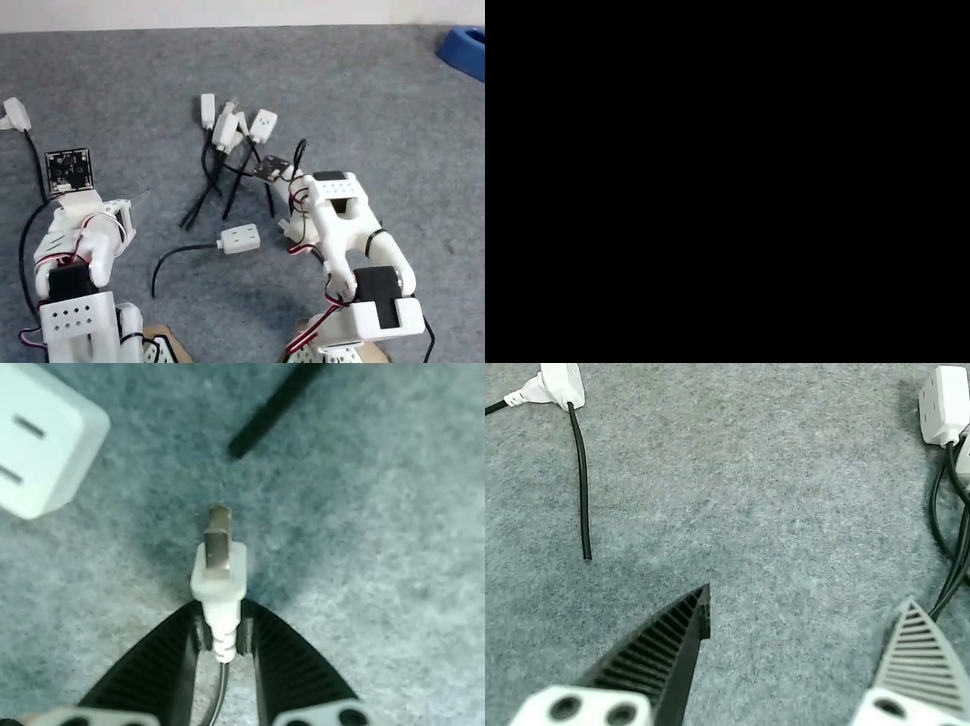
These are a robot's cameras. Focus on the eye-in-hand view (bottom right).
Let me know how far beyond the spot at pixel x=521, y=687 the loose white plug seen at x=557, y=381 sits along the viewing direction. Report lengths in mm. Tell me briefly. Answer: Roughly 53 millimeters farther from the camera.
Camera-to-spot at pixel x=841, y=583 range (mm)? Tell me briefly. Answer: 212 millimeters from the camera.
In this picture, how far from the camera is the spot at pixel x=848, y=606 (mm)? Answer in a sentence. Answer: It's 206 millimeters away.
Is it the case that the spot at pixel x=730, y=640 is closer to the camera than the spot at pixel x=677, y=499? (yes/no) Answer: Yes
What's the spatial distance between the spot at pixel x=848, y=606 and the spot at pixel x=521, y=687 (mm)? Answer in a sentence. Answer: It's about 198 millimeters.
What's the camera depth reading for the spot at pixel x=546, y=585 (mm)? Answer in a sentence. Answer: It's 222 millimeters away.
